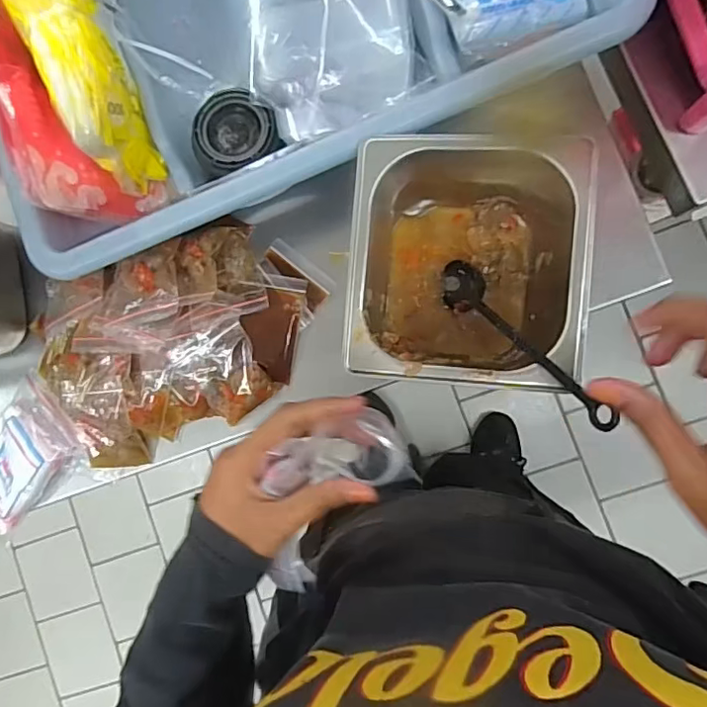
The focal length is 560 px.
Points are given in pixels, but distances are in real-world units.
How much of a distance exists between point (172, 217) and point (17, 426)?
0.852 ft

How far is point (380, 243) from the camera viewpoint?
1.648 ft

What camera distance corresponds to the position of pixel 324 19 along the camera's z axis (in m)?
0.441

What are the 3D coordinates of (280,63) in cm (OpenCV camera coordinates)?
(-6.1, -22.9, 44.3)

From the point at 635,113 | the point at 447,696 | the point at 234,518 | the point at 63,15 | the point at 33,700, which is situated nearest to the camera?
the point at 447,696

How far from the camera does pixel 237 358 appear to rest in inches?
19.10

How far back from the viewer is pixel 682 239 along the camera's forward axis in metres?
1.272

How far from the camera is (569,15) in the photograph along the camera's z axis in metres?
0.446

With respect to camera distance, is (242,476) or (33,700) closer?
(242,476)

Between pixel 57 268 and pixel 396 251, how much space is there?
0.287 meters

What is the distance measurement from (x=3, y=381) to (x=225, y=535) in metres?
0.390

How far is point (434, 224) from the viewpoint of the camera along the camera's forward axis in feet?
1.634

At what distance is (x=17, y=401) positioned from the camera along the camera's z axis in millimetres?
505

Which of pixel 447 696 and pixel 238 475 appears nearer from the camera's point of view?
pixel 447 696

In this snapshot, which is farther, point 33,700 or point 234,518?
point 33,700

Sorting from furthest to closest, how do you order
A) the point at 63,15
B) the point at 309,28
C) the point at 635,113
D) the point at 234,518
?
1. the point at 635,113
2. the point at 309,28
3. the point at 63,15
4. the point at 234,518

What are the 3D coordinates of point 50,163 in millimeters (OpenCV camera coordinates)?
(-246, -153, 432)

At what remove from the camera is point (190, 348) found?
0.476 meters

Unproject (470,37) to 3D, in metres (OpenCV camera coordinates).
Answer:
(0.088, -0.246, 0.451)

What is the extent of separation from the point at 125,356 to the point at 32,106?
0.715 ft

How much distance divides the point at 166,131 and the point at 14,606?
147.5 centimetres

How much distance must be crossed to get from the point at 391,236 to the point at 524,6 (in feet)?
0.645

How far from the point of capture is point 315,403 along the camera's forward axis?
0.331 meters
